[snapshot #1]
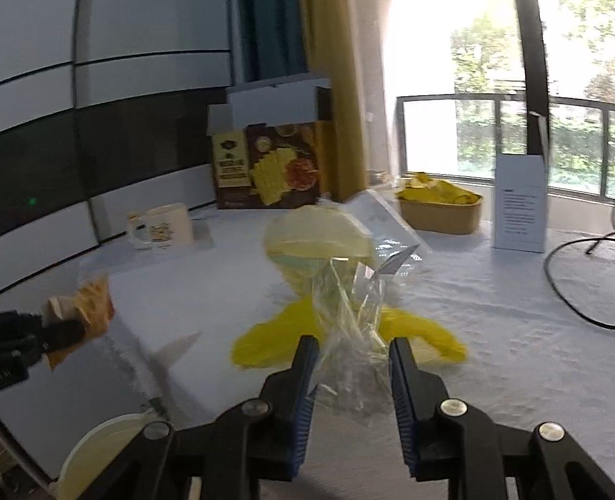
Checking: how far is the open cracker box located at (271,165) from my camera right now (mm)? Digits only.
814

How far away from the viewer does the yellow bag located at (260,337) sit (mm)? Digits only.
288

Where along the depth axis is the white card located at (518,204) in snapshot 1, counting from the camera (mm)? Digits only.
425

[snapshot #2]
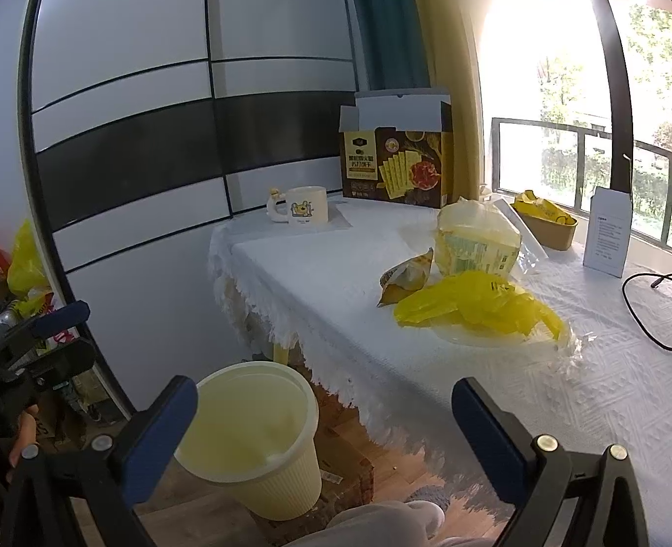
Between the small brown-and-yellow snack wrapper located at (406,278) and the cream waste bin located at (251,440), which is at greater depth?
cream waste bin

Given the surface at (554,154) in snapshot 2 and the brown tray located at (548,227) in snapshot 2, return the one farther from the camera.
surface at (554,154) in snapshot 2

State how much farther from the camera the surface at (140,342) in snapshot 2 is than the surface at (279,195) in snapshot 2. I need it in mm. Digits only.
111

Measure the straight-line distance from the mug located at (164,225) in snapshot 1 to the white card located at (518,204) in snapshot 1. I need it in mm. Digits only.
634

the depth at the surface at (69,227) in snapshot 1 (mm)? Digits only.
696

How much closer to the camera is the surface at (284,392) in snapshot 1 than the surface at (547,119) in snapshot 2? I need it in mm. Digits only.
1583

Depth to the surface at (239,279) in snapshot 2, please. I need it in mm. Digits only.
633

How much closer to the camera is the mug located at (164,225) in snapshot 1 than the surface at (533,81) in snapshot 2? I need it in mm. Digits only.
1007

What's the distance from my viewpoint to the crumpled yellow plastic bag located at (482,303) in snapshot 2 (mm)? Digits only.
271

